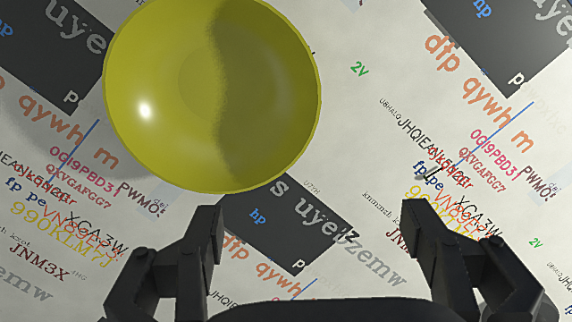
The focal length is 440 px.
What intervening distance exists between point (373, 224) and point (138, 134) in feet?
0.892

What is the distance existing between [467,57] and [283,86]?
17.7 centimetres

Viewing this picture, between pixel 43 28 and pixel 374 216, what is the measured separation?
0.382 m

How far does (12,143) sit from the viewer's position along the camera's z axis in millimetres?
452

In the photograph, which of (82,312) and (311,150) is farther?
(82,312)

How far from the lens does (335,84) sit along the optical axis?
0.431 m

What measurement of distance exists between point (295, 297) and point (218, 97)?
27.3 cm

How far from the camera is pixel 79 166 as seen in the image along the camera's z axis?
1.527 feet

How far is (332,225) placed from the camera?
1.662 feet

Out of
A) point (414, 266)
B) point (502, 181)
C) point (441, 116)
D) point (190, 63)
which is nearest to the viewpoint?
point (190, 63)

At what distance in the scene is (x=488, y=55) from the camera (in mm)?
422

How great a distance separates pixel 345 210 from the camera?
498 millimetres

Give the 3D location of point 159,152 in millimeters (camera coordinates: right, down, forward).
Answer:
(-121, -8, 426)

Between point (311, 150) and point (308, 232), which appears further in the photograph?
point (308, 232)

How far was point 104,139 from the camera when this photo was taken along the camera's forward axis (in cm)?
45.2

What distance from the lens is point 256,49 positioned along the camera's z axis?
0.409 m

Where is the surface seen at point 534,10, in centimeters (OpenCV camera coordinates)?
(22.6, -13.7, 40.4)
